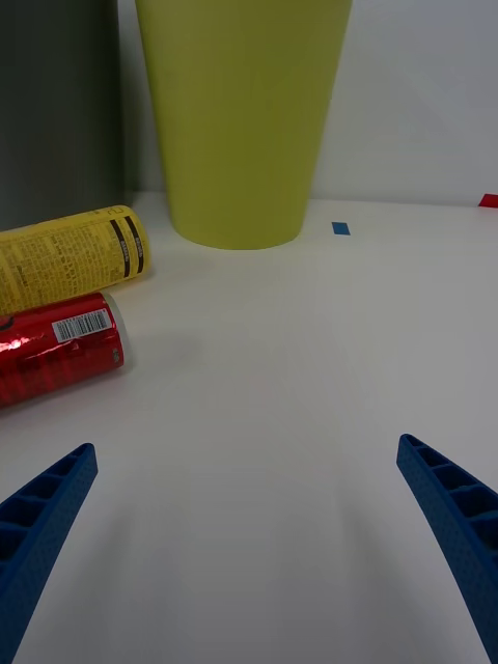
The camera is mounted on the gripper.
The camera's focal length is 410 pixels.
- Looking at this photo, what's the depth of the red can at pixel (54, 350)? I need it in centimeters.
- approximately 23.5cm
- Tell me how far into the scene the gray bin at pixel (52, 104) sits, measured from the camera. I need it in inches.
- approximately 13.9in
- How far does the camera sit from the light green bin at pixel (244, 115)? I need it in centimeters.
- approximately 34.3cm
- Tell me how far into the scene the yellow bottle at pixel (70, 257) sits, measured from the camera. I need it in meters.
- approximately 0.310m
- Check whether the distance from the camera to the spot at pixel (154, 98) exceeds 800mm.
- no
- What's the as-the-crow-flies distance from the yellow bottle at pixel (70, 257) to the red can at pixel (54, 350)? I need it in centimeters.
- approximately 10.4cm
